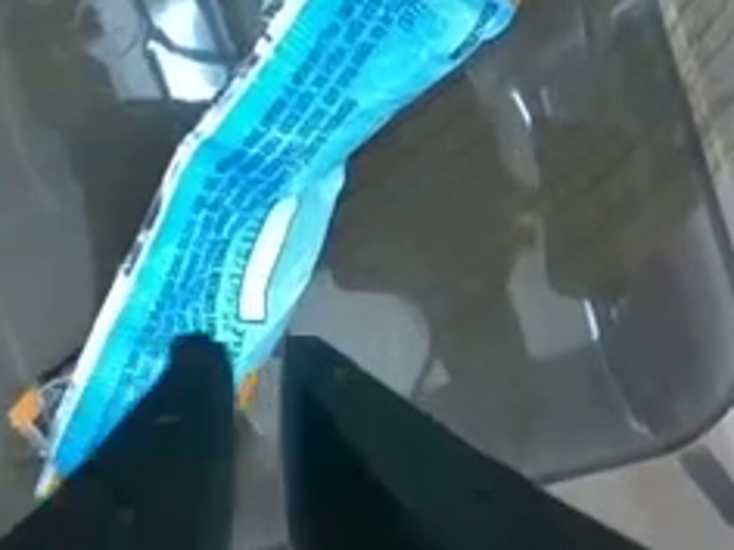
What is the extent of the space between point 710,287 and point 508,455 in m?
0.045

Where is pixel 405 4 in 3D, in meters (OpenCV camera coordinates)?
(0.005, -0.039, 0.145)

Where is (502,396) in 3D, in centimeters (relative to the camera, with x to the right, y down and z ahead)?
(2.3, 2.1, 19.0)

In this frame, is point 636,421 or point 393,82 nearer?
point 393,82

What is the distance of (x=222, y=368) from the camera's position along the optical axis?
0.313 ft

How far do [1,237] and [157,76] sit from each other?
0.043 meters

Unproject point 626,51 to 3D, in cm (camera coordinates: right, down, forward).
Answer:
(4.2, -3.8, 17.8)

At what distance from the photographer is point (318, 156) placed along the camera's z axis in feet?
0.490

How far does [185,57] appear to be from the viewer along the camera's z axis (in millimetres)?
177

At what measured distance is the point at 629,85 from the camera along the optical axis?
179mm

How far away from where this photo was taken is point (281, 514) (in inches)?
7.66

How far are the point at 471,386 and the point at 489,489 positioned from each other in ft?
0.378

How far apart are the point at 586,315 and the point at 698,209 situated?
0.085 feet

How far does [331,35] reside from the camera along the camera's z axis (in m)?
0.144

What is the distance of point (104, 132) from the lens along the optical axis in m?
0.180

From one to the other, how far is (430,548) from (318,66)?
0.299ft

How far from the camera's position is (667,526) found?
0.198m

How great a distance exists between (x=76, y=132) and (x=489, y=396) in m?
0.089

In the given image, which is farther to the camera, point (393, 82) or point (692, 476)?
point (692, 476)

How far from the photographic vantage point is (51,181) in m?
0.182
